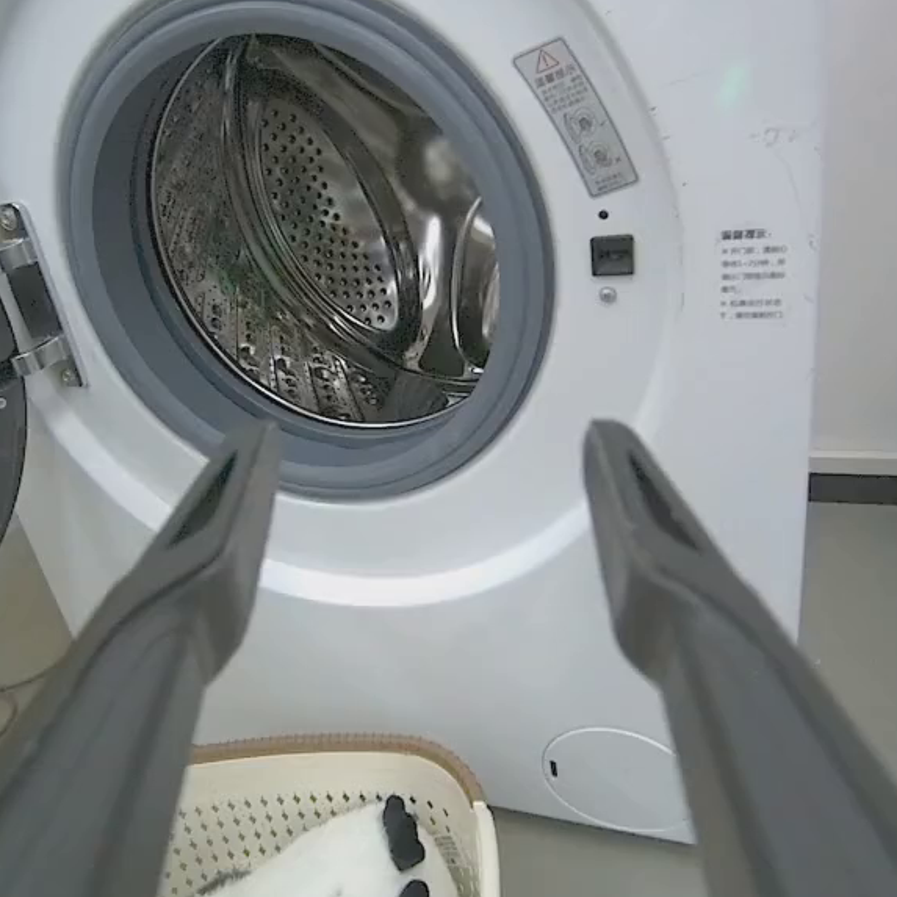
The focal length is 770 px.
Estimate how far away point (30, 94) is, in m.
0.488
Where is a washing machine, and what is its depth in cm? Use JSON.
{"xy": [326, 152], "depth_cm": 79.0}
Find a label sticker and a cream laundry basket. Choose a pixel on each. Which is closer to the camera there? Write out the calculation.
Label sticker: at (548, 63), depth ≈ 37.6 cm
Cream laundry basket: at (270, 786), depth ≈ 57.0 cm
Compare the depths: 37.6 < 57.0
Answer: label sticker
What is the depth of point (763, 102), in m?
0.335
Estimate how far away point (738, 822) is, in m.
0.062
